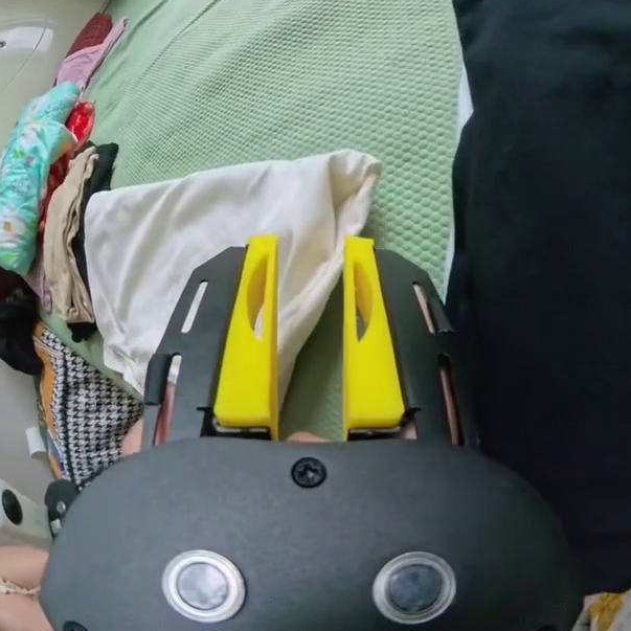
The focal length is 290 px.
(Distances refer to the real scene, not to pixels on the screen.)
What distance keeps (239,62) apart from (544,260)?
418 millimetres

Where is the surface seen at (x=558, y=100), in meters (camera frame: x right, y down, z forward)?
(0.102, -0.081, 0.072)

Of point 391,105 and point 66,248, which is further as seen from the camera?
point 66,248

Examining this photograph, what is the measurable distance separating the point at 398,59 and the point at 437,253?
18.8 centimetres

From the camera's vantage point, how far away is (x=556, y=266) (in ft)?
0.28

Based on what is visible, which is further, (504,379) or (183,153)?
(183,153)

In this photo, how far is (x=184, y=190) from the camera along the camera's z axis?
32.4cm

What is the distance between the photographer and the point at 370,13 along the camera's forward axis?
0.20 m

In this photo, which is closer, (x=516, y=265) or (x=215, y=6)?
(x=516, y=265)

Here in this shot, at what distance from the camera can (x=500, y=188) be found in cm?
10.2

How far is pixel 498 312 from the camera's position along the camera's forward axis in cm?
10.5

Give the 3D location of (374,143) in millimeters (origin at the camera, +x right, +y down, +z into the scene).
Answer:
(51, -144, 216)

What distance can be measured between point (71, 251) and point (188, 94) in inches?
14.98

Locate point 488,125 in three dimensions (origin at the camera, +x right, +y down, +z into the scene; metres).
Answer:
(0.084, -0.086, 0.104)

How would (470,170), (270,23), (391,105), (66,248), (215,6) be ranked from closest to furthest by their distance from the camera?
1. (470,170)
2. (391,105)
3. (270,23)
4. (215,6)
5. (66,248)

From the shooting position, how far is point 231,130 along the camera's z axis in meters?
0.30

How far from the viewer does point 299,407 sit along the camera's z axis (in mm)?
274

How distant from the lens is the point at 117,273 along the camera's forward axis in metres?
0.42

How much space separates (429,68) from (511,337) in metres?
0.23

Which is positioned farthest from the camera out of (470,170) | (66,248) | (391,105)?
(66,248)

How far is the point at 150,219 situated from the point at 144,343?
7.45 inches

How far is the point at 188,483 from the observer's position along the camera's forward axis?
5.0cm

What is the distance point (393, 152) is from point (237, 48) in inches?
11.90
